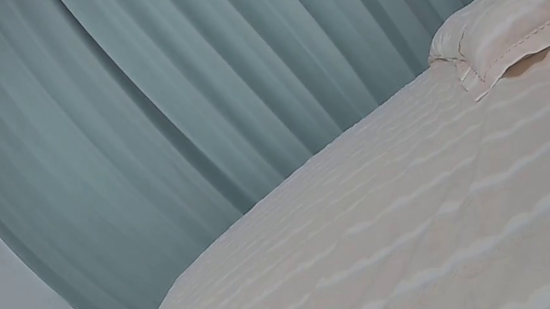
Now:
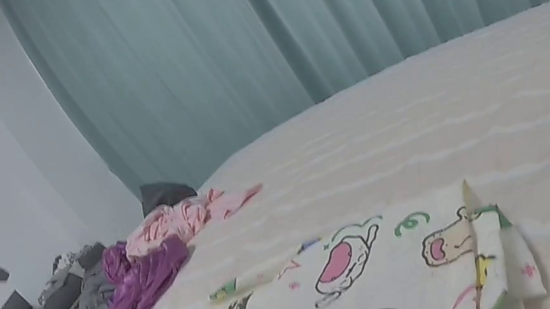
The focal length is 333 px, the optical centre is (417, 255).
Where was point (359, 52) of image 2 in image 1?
[269, 159]
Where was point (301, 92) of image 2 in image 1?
[228, 206]
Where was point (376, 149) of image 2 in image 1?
[255, 298]
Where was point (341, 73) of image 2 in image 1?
[259, 180]
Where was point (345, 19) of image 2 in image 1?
[250, 129]
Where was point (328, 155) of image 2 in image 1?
[229, 300]
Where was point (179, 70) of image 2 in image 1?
[113, 204]
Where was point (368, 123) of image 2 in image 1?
[259, 259]
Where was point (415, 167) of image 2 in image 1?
out of view
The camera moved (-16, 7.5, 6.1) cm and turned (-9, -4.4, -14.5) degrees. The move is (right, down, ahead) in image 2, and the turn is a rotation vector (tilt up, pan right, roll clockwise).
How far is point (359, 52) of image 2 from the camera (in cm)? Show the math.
Same point in image 1: (269, 159)
Lens distortion: too large to triangulate
Estimated depth ≈ 133.7 cm
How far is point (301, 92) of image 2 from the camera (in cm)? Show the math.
Same point in image 1: (228, 206)
Lens distortion: too large to triangulate
Estimated depth ≈ 148.6 cm
